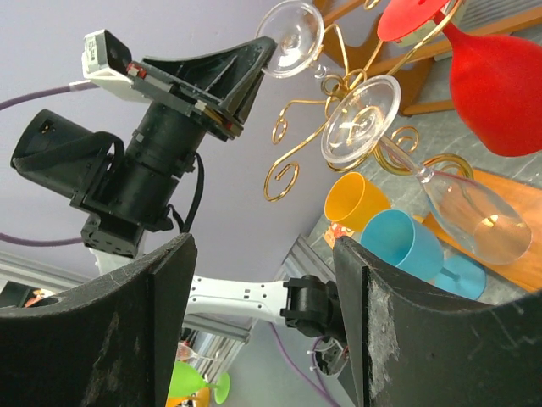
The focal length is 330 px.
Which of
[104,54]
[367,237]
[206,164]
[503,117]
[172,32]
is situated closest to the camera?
[503,117]

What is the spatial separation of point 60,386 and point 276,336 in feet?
2.493

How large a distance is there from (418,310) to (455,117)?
656 millimetres

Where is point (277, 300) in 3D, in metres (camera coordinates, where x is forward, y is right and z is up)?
(0.537, 0.000, -0.160)

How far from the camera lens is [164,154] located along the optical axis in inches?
11.98

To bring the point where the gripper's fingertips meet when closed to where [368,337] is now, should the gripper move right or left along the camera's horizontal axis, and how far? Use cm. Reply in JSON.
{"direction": "right", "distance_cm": 2.9}

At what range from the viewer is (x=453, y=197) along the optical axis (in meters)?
0.282

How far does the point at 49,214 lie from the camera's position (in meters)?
0.668

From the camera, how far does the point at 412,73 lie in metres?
0.696

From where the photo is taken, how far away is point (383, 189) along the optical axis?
69.4 centimetres

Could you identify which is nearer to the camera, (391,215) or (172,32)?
(391,215)

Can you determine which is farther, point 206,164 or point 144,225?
point 206,164

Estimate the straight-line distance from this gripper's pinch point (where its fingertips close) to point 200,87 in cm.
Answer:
20.1

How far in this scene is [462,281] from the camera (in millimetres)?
471

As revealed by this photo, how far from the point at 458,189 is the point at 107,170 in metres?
0.312

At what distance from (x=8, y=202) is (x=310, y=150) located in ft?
2.074

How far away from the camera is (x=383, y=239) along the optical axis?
1.474 ft

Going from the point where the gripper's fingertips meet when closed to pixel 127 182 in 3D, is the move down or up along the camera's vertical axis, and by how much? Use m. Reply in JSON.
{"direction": "up", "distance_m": 0.034}

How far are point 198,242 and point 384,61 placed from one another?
547 millimetres

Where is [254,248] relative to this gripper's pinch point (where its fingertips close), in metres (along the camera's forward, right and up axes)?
(0.684, -0.054, -0.102)

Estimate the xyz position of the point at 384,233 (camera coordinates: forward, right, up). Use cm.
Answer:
(44.7, 14.5, -4.4)

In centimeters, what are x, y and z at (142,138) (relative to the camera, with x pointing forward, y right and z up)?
(30.2, -12.3, 5.7)

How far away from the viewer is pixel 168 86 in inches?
11.41

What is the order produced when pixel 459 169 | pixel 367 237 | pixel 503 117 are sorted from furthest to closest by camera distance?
pixel 367 237 → pixel 459 169 → pixel 503 117

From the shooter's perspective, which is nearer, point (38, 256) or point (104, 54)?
point (104, 54)

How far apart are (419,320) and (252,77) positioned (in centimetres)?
27.7

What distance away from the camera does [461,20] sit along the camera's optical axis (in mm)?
481
